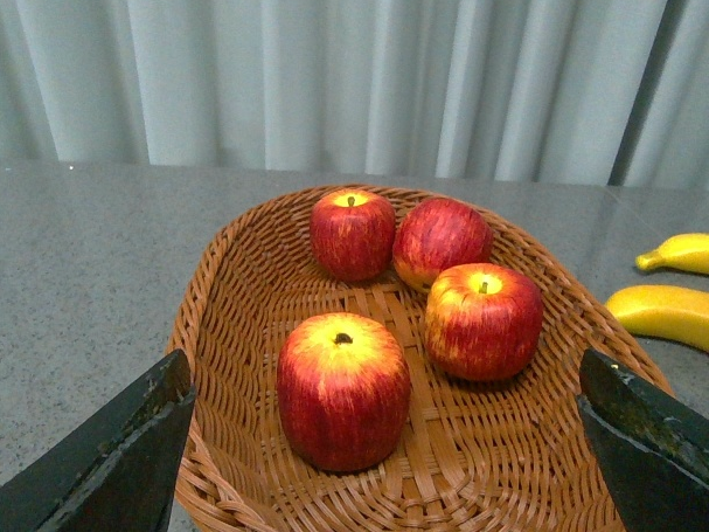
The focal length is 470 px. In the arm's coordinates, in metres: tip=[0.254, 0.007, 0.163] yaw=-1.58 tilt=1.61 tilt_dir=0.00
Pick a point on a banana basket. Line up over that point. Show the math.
Banana basket: pixel (492, 456)
Going straight down, the gripper lands: below the picture
Error right in the picture ~ 0.079 m
Error up in the picture ~ 0.088 m
Picture right, in the arm's axes = (cos(yaw), sin(yaw)) = (cos(-1.58), sin(-1.58)) = (-0.009, -1.000)
Picture up, in the arm's axes = (-sin(yaw), cos(yaw)) = (1.000, -0.009)
Move = error right * picture right + error up * picture up = 0.079 * (-0.009, -1.000) + 0.088 * (1.000, -0.009) = (0.087, -0.080) m
New position = tip + move = (0.254, 0.007) + (0.087, -0.080) = (0.341, -0.073) m
Length of the move = sqrt(0.087**2 + (-0.080)**2) = 0.118 m
Lined up to begin with (within 0.02 m)? 0.118 >= 0.02, so no
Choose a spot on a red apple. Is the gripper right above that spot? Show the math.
Red apple: pixel (343, 379)
Going straight down, the gripper lands: below the picture
Error right in the picture ~ -0.002 m
Error up in the picture ~ 0.080 m
Picture right, in the arm's axes = (cos(yaw), sin(yaw)) = (cos(-1.58), sin(-1.58)) = (-0.009, -1.000)
Picture up, in the arm's axes = (-sin(yaw), cos(yaw)) = (1.000, -0.009)
Move = error right * picture right + error up * picture up = -0.002 * (-0.009, -1.000) + 0.080 * (1.000, -0.009) = (0.080, 0.001) m
New position = tip + move = (0.254, 0.007) + (0.080, 0.001) = (0.334, 0.008) m
Length of the move = sqrt(0.080**2 + 0.001**2) = 0.080 m
Lined up (within 0.02 m)? 0.080 >= 0.02, so no
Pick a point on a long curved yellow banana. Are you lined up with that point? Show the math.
Long curved yellow banana: pixel (653, 310)
Going straight down, the gripper lands: below the picture
Error right in the picture ~ 0.232 m
Error up in the picture ~ 0.206 m
Picture right, in the arm's axes = (cos(yaw), sin(yaw)) = (cos(-1.58), sin(-1.58)) = (-0.009, -1.000)
Picture up, in the arm's axes = (-sin(yaw), cos(yaw)) = (1.000, -0.009)
Move = error right * picture right + error up * picture up = 0.232 * (-0.009, -1.000) + 0.206 * (1.000, -0.009) = (0.204, -0.234) m
New position = tip + move = (0.254, 0.007) + (0.204, -0.234) = (0.458, -0.227) m
Length of the move = sqrt(0.204**2 + (-0.234)**2) = 0.310 m
Lined up (within 0.02 m)? 0.310 >= 0.02, so no
